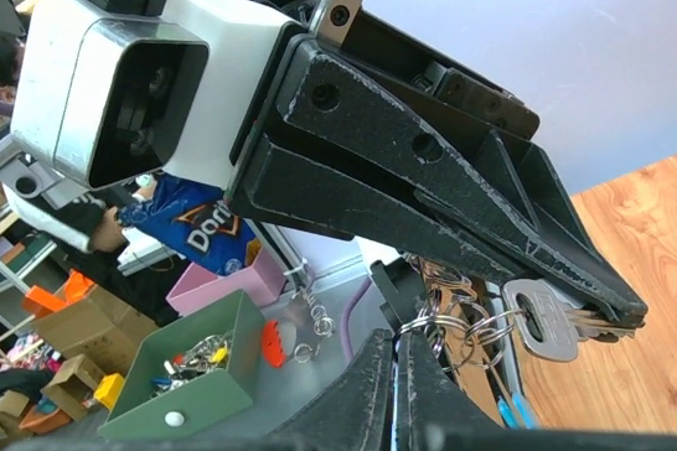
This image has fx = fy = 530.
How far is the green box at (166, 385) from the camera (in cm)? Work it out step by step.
Real size ≈ 20.7 cm
Edge pixels: (110, 413), (259, 341)
Size in the image = sqrt((259 - 110)^2 + (413 - 341)^2) = 165 px
Depth = focal length * real size / size in the image = 530 * 20.7 / 165 = 66.5 cm
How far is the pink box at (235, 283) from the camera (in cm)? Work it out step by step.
Real size ≈ 19.7 cm
Edge pixels: (166, 298), (282, 274)
Size in the image = sqrt((282 - 166)^2 + (298 - 274)^2) = 118 px
Depth = focal length * real size / size in the image = 530 * 19.7 / 118 = 88.5 cm
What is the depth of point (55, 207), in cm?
72.8
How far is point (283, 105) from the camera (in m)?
0.141
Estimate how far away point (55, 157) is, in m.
0.133
